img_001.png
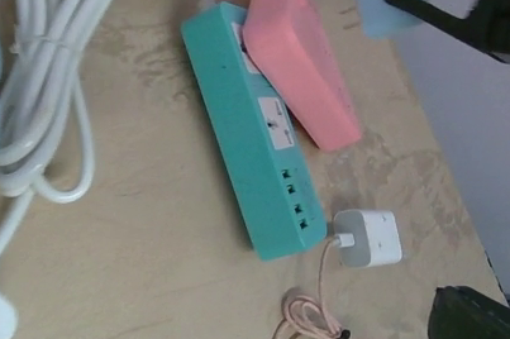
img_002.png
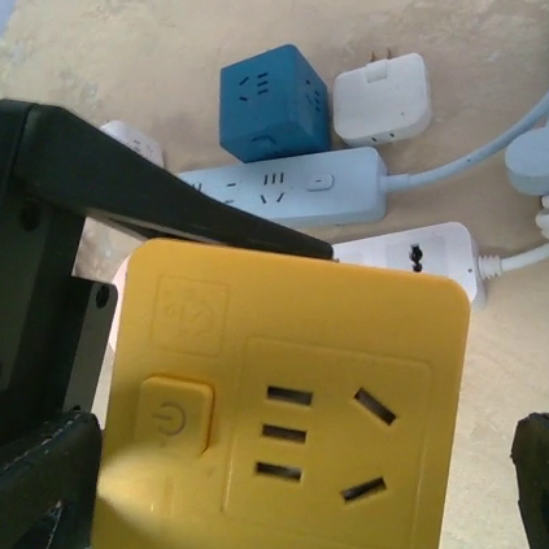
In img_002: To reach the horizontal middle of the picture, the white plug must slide left.
